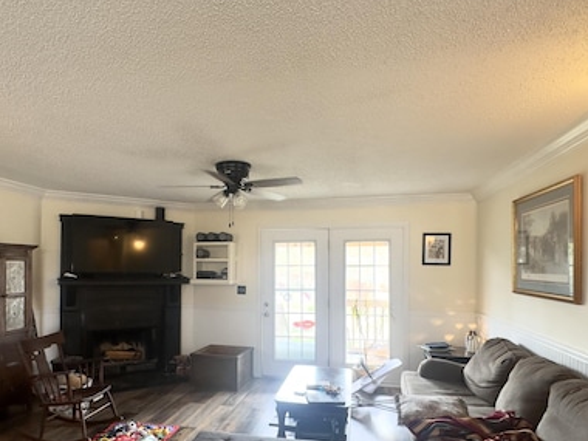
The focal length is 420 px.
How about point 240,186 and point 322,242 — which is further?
point 322,242

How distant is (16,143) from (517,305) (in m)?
4.23

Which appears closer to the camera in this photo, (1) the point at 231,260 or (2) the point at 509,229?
(2) the point at 509,229

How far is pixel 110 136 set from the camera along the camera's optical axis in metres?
2.82

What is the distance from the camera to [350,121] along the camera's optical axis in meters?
2.65

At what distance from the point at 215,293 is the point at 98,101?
3741mm

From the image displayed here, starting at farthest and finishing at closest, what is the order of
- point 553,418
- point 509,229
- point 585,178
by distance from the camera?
point 509,229 → point 585,178 → point 553,418

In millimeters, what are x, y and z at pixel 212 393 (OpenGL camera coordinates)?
(-950, -2020, -4586)

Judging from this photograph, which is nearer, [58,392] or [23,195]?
[58,392]

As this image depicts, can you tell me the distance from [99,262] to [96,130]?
2494mm

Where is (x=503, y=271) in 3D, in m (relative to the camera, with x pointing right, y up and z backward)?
(1.97, -0.52, -4.13)

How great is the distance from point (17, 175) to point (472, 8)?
13.2 feet

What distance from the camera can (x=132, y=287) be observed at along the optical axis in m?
4.92

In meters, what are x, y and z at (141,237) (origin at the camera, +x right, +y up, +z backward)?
(-1.89, -0.23, -5.01)

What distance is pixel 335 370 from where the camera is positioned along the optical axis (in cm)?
403

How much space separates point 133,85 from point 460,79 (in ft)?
5.11

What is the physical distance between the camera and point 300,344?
210 inches

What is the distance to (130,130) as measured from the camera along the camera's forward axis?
271 cm

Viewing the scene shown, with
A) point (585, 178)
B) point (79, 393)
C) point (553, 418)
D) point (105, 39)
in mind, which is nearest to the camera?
point (105, 39)

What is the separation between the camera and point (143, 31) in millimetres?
1620

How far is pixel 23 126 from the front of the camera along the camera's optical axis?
8.46 ft

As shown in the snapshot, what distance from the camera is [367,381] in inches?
165

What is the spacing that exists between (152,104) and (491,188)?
354 cm
